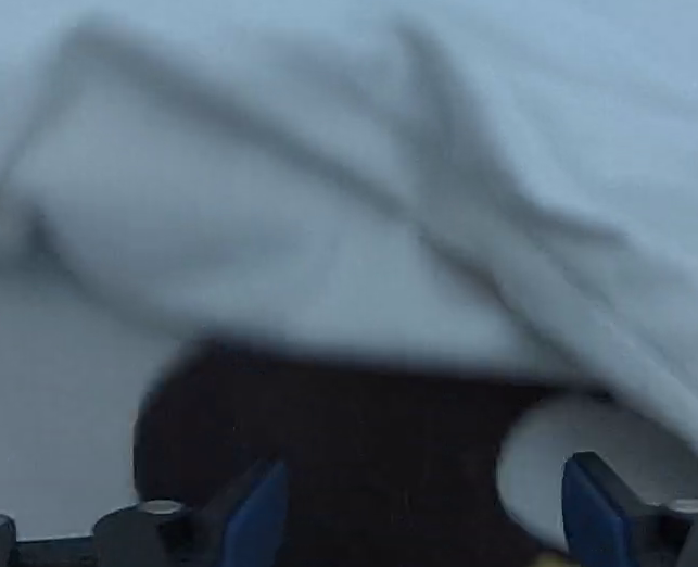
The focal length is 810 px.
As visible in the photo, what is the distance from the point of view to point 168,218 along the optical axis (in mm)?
195

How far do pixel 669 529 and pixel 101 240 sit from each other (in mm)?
147

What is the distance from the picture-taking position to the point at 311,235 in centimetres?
20.0

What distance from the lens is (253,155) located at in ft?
0.652

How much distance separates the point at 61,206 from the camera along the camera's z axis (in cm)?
19.2

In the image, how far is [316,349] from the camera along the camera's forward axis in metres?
0.199

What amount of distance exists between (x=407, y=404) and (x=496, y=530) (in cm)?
3.8

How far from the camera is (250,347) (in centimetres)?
19.9

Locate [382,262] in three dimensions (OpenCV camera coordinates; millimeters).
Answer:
(8, -5, 201)

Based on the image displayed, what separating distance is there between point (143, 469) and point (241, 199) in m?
0.069

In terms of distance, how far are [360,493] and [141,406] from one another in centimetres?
5.7

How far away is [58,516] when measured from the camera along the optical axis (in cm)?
17.4

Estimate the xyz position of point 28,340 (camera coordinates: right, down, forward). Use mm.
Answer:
(-81, 14, 194)

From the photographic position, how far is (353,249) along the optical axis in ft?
0.660

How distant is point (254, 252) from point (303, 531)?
0.068 m

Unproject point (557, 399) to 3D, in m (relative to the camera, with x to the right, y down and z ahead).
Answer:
(0.053, 0.030, 0.203)

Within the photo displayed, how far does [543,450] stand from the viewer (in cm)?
19.7
